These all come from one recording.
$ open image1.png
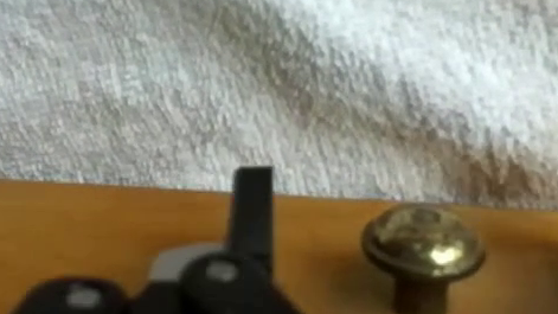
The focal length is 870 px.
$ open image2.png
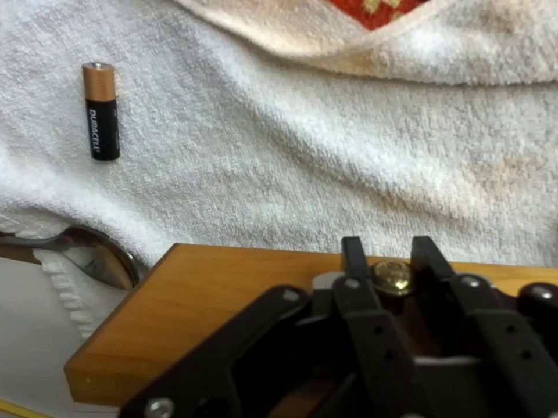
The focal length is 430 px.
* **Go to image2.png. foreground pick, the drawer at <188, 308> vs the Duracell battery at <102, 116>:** drawer
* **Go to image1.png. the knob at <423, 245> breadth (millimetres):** 18
